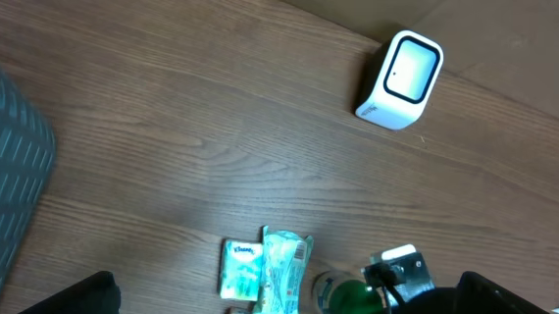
how far left or right do the fingers have to go to be in line with the grey bin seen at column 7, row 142
A: 22.2 cm left B: 22.2 cm right
A: 22.2 cm left
Forward distance along the approach axis, fingertips to the green packet seen at column 242, row 261?
A: 25.6 cm B: 51.4 cm
A: 25.6 cm
Camera view: the green packet seen at column 242, row 261 left or right of the gripper?
A: left B: right
A: left
